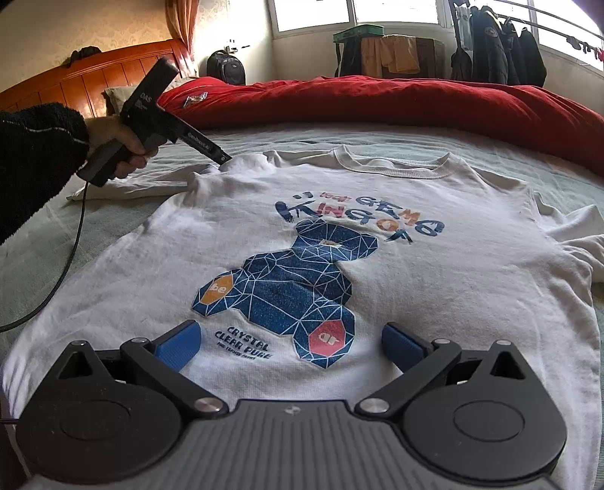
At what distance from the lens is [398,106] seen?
53.2cm

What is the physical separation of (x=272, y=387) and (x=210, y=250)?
13.2 centimetres

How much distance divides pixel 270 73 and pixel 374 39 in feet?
4.053

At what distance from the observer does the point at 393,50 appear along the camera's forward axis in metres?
1.260

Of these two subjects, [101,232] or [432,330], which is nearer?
[432,330]

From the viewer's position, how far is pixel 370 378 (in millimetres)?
118

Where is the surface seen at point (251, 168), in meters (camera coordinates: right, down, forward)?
(-0.052, -0.117, 0.348)

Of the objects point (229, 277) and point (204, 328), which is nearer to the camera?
point (204, 328)

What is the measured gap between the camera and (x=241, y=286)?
0.178m

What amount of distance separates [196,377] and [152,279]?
104 mm

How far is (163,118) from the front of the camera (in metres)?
0.268

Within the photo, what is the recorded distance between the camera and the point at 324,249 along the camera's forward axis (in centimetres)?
19.6

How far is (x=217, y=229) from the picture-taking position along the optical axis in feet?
0.801

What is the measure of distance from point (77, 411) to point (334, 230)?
19.9cm

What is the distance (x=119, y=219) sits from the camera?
320 mm

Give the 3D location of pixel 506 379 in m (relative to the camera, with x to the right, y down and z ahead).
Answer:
(0.058, 0.033, 0.054)

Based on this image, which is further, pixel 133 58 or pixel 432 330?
pixel 133 58
